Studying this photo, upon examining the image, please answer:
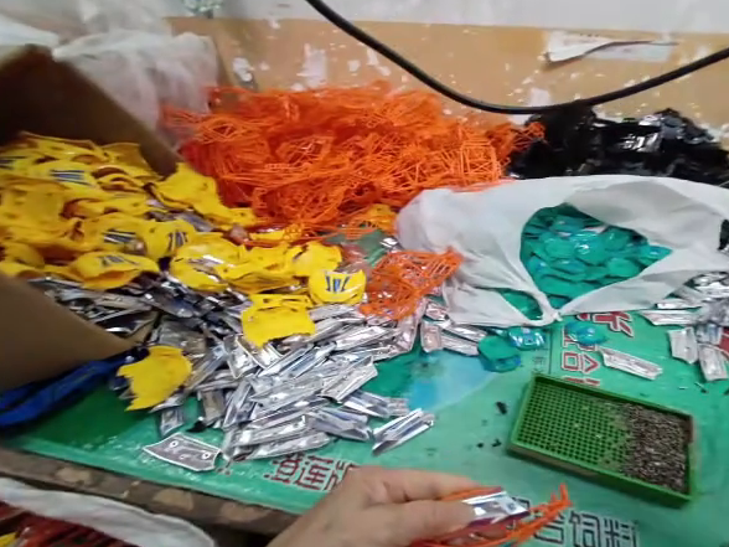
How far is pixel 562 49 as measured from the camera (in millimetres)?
648

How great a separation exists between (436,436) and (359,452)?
66mm

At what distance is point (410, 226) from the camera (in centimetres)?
55.0

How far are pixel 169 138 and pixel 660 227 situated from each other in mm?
737

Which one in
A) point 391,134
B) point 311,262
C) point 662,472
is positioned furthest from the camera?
point 391,134

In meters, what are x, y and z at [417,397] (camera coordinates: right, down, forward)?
(0.052, 0.158, 0.373)

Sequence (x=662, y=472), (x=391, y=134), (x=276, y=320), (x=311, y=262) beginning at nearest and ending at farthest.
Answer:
1. (x=662, y=472)
2. (x=276, y=320)
3. (x=311, y=262)
4. (x=391, y=134)

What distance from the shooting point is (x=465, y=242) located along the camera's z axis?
0.472 m

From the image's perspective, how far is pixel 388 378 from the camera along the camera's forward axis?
0.392 m

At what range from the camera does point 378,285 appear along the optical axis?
0.503 metres

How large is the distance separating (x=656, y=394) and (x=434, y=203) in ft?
1.311

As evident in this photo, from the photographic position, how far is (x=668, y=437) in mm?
278

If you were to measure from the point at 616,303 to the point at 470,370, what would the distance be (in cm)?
21.5

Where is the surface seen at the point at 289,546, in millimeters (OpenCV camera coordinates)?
(-35, 177, 200)

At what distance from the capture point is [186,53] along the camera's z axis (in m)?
0.641

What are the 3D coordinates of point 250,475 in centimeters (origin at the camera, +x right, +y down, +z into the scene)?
(-8.8, 21.4, 33.5)

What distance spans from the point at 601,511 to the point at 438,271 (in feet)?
1.064

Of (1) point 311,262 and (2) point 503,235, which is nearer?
(2) point 503,235

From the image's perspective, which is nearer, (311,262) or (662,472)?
(662,472)

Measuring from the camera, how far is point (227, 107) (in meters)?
0.734

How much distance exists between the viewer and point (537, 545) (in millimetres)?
253

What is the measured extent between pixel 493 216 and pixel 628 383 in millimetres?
288

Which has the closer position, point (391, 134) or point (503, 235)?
point (503, 235)
